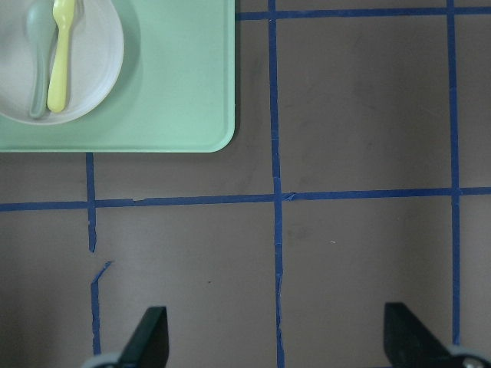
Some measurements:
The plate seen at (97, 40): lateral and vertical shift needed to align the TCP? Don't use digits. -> Left: twenty-one centimetres, then up: twenty-one centimetres.
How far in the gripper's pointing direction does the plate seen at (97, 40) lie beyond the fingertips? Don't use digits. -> Thirty-two centimetres.
